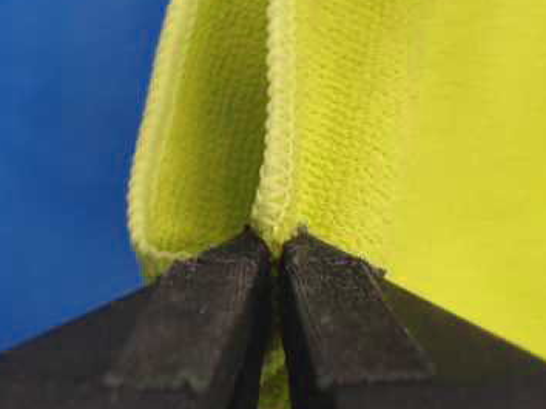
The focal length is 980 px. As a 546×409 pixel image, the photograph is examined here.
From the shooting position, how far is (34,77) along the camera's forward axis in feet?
1.001

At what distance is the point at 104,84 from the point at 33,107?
23 millimetres

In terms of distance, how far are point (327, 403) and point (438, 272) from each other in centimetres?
16.3

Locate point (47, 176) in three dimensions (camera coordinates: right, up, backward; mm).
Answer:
(-67, 8, -291)

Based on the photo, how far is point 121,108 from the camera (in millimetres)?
296

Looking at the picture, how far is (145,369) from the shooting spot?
3.82 inches

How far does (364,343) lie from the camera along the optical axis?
106mm

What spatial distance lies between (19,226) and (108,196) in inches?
1.09

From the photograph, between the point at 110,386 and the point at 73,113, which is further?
the point at 73,113

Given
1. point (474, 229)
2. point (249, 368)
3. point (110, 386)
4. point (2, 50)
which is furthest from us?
point (2, 50)

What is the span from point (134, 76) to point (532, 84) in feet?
0.386

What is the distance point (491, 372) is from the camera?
0.316 ft

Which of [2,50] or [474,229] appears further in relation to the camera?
[2,50]

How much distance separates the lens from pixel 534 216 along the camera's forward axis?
0.261 m

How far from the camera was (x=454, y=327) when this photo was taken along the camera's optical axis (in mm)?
110

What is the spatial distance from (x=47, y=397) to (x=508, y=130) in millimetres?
194

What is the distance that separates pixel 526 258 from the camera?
0.258 m

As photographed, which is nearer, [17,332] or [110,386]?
[110,386]

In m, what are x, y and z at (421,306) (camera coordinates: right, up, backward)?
(0.018, -0.012, -0.120)

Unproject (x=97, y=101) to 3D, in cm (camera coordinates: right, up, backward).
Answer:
(-5.3, 3.1, -29.9)

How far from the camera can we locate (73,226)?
0.284m

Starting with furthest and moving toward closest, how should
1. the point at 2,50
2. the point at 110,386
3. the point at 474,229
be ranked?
the point at 2,50 → the point at 474,229 → the point at 110,386
